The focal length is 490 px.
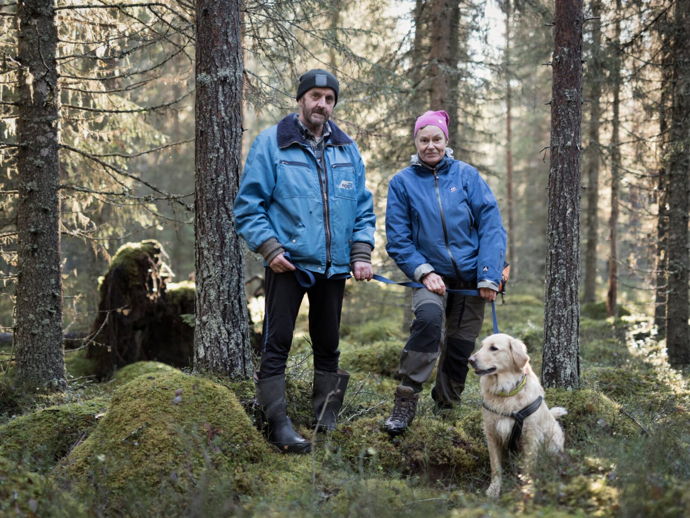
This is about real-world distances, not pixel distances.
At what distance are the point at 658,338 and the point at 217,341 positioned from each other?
10241mm

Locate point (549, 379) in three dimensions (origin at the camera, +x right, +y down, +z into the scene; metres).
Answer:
(2.20, 1.29, 5.30)

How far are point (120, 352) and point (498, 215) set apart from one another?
294 inches

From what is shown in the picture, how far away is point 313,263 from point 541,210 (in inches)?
886

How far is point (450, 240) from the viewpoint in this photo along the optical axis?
15.4 feet

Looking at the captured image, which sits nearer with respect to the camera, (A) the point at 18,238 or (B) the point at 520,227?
(A) the point at 18,238

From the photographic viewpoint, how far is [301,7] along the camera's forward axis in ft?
21.6

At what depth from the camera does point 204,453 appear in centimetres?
344

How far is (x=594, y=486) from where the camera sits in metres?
2.88

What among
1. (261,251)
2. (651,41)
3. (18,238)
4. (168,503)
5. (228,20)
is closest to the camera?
(168,503)

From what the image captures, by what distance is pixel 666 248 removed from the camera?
29.8 feet

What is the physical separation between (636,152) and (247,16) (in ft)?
28.8

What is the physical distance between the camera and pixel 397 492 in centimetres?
345

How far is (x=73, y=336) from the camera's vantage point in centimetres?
970

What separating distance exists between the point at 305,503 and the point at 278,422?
1098mm

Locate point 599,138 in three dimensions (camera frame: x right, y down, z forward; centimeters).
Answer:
(797, -377, 1550)

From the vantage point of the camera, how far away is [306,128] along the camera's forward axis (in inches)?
170

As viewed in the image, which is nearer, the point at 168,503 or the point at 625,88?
the point at 168,503

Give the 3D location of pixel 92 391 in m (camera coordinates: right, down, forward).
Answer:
(-3.33, 1.74, 6.51)

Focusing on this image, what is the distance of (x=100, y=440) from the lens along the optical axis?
150 inches

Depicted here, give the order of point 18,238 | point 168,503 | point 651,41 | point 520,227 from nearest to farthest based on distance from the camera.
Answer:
point 168,503 < point 18,238 < point 651,41 < point 520,227

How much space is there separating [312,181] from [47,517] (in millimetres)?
2883

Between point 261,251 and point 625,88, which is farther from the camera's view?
point 625,88
